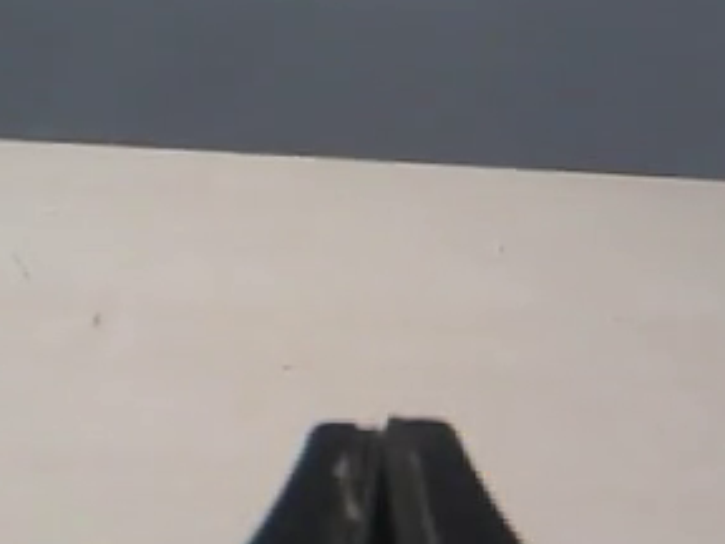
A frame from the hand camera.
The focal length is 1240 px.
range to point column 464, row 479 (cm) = 10.2
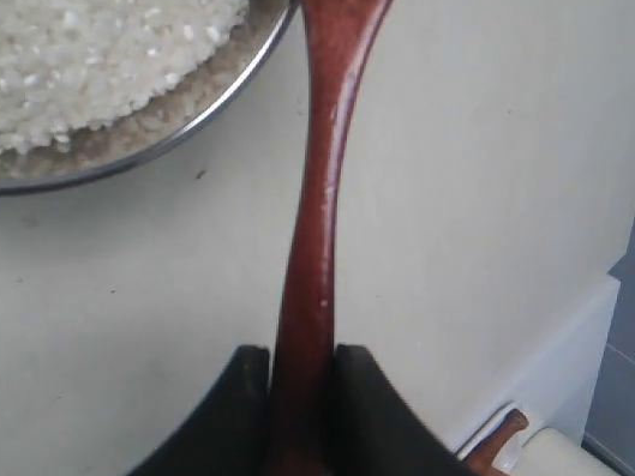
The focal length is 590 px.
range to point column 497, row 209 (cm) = 42.7
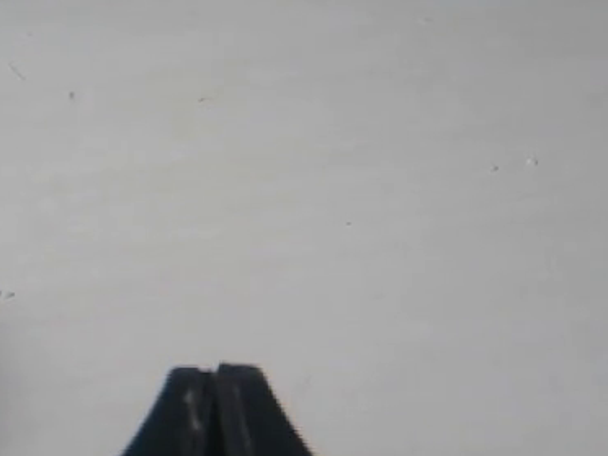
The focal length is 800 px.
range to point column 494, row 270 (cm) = 35.4
